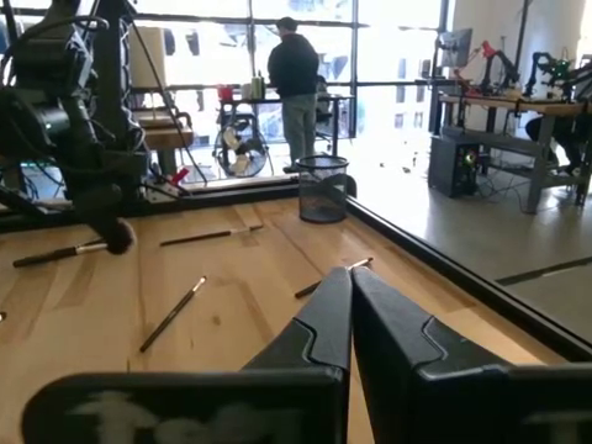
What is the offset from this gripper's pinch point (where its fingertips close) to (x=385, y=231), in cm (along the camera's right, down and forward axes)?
(12.3, -0.4, 51.1)

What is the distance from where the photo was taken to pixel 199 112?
4.25 metres

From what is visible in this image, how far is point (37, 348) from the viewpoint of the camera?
388 millimetres

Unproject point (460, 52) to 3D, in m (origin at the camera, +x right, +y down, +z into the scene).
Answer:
(1.584, -1.632, 3.758)

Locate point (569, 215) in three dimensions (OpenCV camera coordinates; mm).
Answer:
(2112, -53, 2977)

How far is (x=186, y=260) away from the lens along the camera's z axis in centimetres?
55.5

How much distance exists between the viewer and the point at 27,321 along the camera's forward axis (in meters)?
0.43

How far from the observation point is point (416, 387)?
60 millimetres

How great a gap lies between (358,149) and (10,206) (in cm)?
411.1

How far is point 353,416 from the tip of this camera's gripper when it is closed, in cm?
23.3

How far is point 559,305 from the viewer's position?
1.86m

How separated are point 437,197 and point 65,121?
3.32 meters

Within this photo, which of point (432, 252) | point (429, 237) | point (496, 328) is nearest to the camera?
point (496, 328)

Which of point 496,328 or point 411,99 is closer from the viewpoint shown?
point 496,328

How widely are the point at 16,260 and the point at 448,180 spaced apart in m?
3.38

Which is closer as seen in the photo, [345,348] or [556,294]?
[345,348]

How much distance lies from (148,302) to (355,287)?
16.30 inches

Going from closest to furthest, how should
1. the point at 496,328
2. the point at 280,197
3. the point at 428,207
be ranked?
the point at 496,328 < the point at 280,197 < the point at 428,207

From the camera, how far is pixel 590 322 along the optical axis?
172.9 centimetres

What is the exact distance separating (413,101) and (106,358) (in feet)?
15.60

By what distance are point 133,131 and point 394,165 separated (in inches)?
154.22

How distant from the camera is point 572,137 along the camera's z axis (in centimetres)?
308.6

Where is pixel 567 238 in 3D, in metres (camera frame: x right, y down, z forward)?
(1.823, 0.112, 2.583)

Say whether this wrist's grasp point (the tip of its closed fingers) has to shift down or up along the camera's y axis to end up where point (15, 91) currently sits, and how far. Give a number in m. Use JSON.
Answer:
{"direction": "up", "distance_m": 0.161}

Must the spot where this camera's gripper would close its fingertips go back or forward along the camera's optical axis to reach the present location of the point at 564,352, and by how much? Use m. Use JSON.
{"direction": "forward", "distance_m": 0.240}

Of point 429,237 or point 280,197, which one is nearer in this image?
point 280,197

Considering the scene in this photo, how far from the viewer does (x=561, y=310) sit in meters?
1.82
